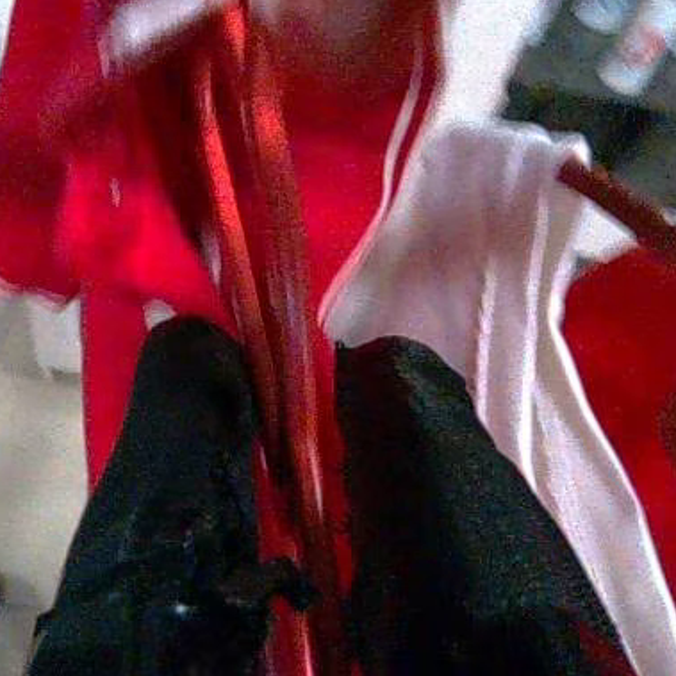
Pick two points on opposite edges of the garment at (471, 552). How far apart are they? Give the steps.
Actual size ≈ 2.0 cm
Endpoints: (352, 610), (548, 516)
Size in the image = √((548 - 352)² + (610 - 516)²) = 217 px
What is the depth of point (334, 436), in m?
0.083
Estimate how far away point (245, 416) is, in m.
0.078
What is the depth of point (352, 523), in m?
0.075
